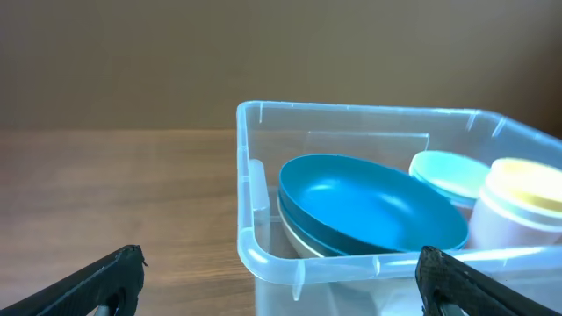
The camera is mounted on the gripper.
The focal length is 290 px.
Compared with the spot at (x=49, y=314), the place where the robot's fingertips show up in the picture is higher.
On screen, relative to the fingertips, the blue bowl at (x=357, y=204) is higher.
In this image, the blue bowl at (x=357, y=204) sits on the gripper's right.
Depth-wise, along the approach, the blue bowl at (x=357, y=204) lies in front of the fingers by 23.8 centimetres.
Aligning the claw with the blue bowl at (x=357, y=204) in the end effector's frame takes 9.9 centimetres right and 14.6 centimetres down.
